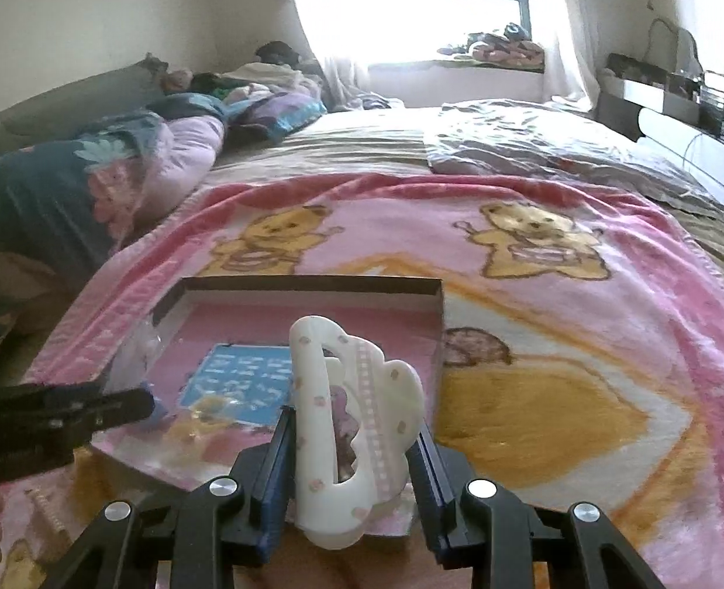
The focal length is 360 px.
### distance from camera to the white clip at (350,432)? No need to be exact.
About 10 cm.

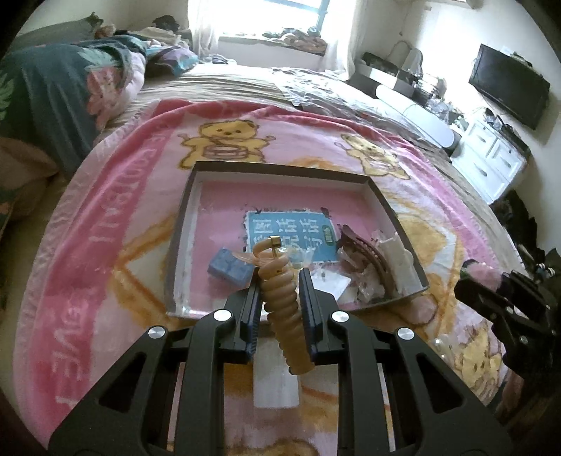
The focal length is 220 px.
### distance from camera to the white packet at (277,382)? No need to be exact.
About 14 cm.

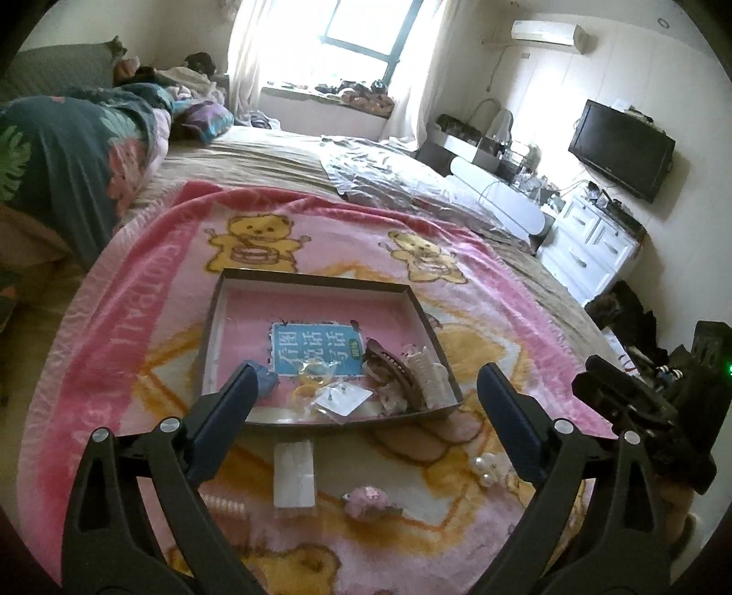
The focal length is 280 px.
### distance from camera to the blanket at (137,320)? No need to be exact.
About 29 cm.

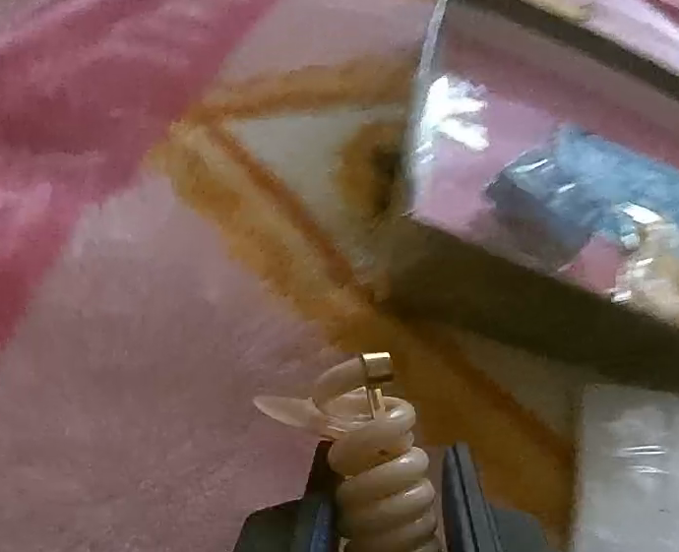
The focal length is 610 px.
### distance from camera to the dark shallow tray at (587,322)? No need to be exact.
About 18 cm.

